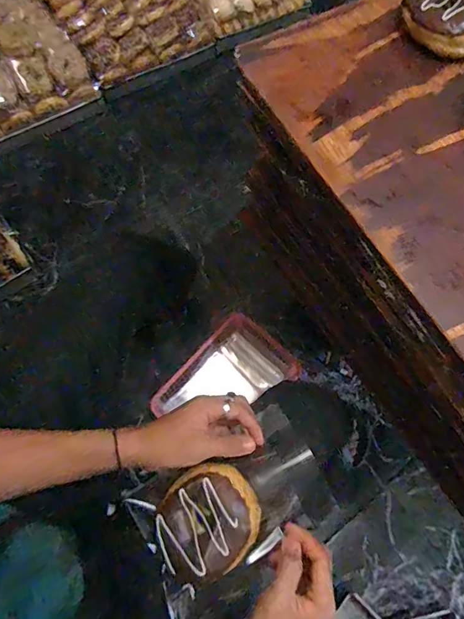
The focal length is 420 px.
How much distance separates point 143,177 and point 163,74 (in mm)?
360

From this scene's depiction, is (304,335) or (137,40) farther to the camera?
(137,40)

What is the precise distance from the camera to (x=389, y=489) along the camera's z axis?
90.2cm

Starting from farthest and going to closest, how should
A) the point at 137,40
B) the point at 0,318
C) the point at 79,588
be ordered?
the point at 137,40 → the point at 0,318 → the point at 79,588

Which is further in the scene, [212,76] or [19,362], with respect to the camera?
[212,76]

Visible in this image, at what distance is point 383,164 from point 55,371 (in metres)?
1.009

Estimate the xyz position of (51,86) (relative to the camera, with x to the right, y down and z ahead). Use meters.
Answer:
(-0.500, -0.622, 1.147)

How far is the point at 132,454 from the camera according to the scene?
0.420 meters

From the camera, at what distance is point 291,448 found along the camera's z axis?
96.0cm

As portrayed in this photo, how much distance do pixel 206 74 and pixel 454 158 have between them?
3.724 ft

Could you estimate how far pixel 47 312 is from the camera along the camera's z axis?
1.090 metres

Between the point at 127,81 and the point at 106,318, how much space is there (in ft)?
2.358

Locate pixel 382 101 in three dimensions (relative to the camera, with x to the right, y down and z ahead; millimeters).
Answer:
(155, -214, 397)

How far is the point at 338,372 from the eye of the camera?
0.958m

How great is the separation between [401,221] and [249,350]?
652mm

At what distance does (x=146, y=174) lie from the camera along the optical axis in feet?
3.909

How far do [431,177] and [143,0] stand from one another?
1.262 m

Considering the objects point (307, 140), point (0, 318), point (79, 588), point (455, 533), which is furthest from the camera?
point (0, 318)

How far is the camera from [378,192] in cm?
36.8

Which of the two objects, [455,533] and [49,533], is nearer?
[49,533]

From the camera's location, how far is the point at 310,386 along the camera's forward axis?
3.177 feet

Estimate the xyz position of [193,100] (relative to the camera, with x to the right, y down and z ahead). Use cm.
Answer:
(-11.6, -64.5, 123.8)

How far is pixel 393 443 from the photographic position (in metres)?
0.913
